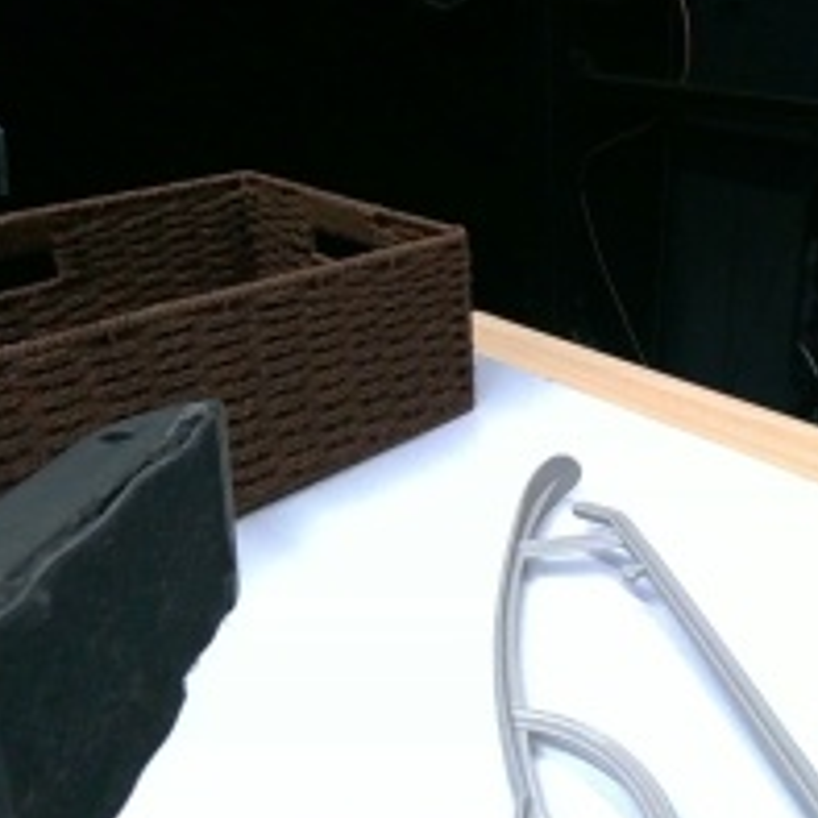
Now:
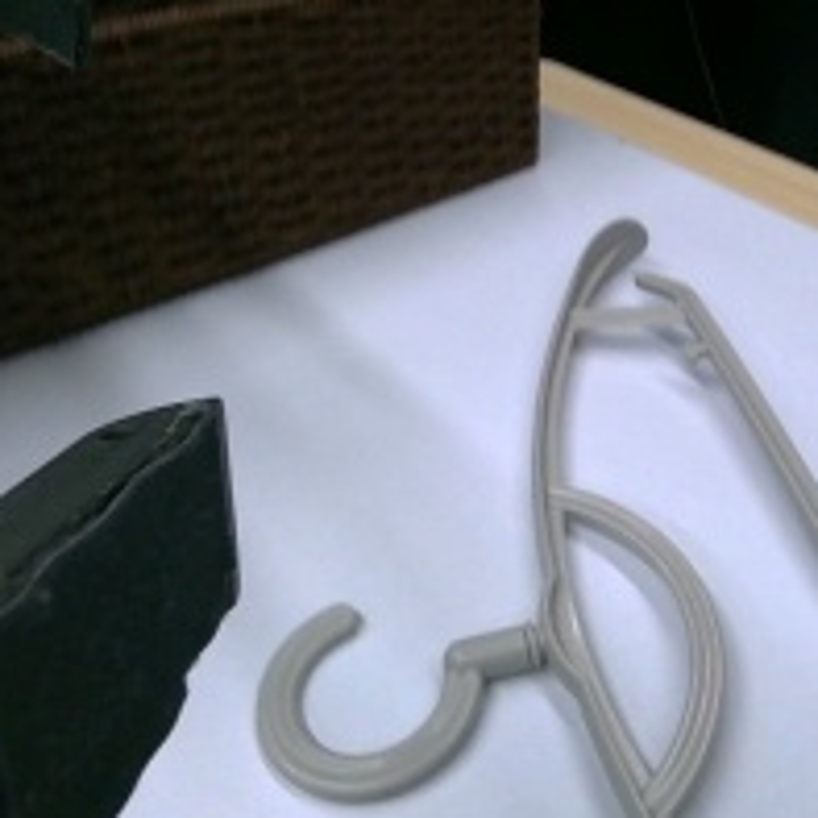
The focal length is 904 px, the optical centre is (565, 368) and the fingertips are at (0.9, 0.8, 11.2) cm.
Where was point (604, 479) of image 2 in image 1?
[557, 700]
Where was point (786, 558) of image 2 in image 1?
[735, 760]
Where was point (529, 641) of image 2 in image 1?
out of view
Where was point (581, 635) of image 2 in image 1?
out of view
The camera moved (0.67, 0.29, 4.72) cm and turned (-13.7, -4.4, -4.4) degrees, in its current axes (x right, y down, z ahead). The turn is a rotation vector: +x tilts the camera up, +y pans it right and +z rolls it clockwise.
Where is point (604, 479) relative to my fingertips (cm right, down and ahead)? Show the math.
In image 1: (557, 700)
Lens distortion: small, but the parallax is too slight for a reliable depth
Estimated depth ≈ 33.6 cm
Right of the camera = (x − centre x) × depth / focal length = (604 − 565) × 33.6 / 904 = 1.4 cm
Down from the camera = (y − centre y) × depth / focal length = (479 − 368) × 33.6 / 904 = 4.1 cm
Offset = (right, down, depth) − fingertips = (1.4, 4.1, 33.6) − (0.9, 0.8, 11.2) = (0.5, 3.3, 22.4) cm
Between the fingers? no
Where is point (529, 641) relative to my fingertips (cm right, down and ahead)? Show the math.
In image 1: out of view, so can't triangulate
Estimated depth ≈ 27.1 cm
Right of the camera = (x − centre x) × depth / focal length = (529 − 565) × 27.1 / 904 = -1.1 cm
Down from the camera = (y − centre y) × depth / focal length = (641 − 368) × 27.1 / 904 = 8.2 cm
Offset = (right, down, depth) − fingertips = (-1.1, 8.2, 27.1) − (0.9, 0.8, 11.2) = (-2.0, 7.4, 15.9) cm
Between the fingers? no
